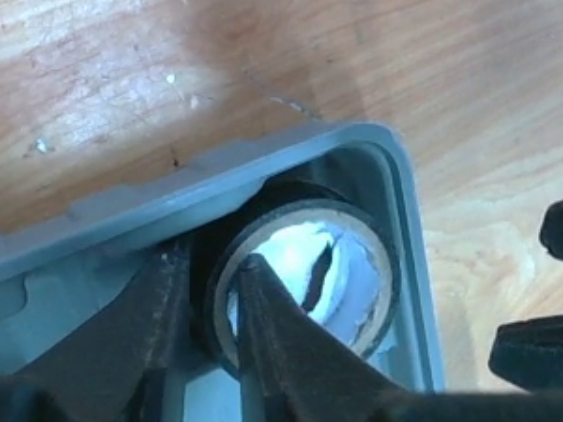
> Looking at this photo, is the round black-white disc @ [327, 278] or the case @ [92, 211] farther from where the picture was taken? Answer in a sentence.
Between the round black-white disc @ [327, 278] and the case @ [92, 211], the object deeper in the scene is the round black-white disc.
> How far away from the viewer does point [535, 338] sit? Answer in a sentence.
The z-distance from the camera to point [535, 338] is 132 millimetres.
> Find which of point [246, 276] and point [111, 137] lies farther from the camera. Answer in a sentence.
Between point [246, 276] and point [111, 137], the greater distance from the camera belongs to point [111, 137].
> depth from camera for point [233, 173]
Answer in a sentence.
Along the camera's viewing axis, point [233, 173] is 134 millimetres out.
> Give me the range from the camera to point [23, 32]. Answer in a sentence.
The camera is separated from point [23, 32] by 131 millimetres.
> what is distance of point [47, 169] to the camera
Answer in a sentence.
The estimated depth of point [47, 169] from the camera is 140 millimetres.
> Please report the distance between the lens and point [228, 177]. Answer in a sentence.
The z-distance from the camera to point [228, 177] is 134 millimetres.
